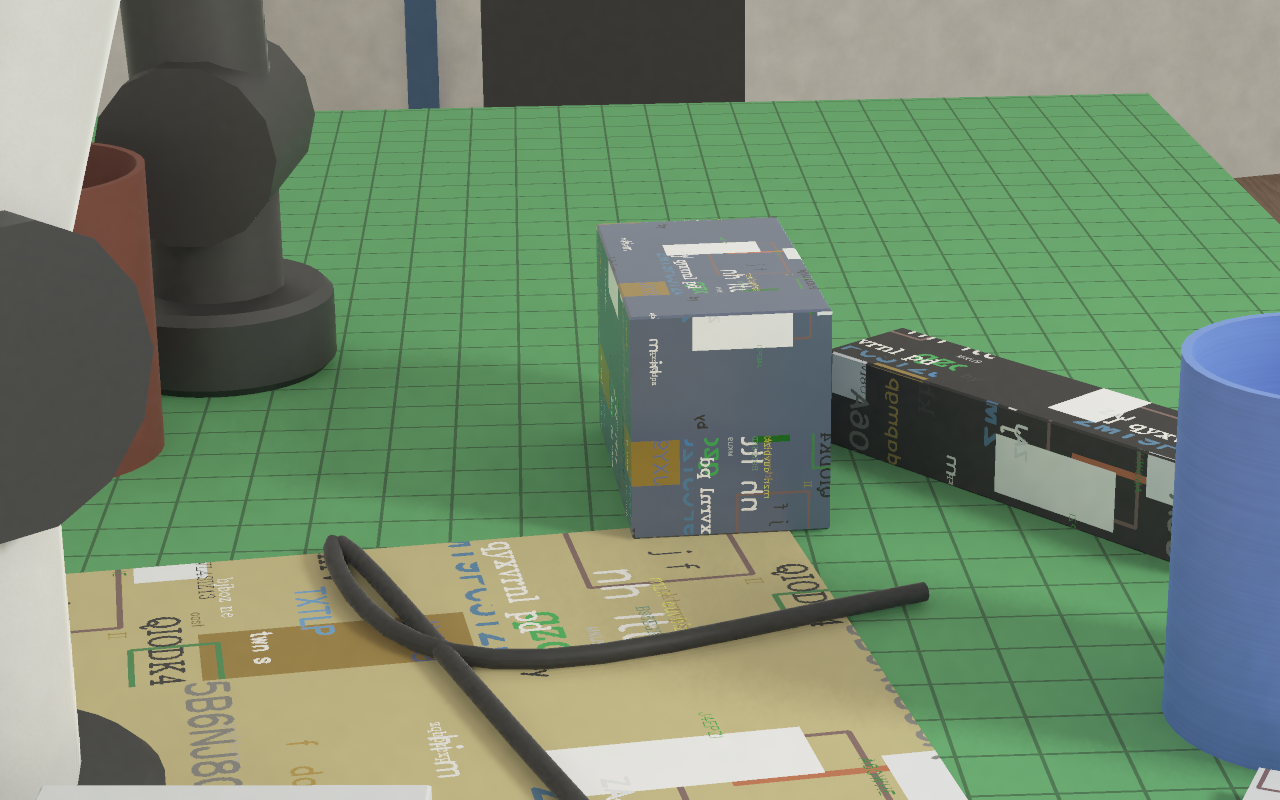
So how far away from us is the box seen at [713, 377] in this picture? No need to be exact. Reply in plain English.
Its depth is about 958 millimetres.

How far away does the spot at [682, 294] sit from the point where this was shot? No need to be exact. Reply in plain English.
Its depth is about 974 millimetres.

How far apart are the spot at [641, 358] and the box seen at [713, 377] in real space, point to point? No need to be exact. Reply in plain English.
Just about 26 millimetres.

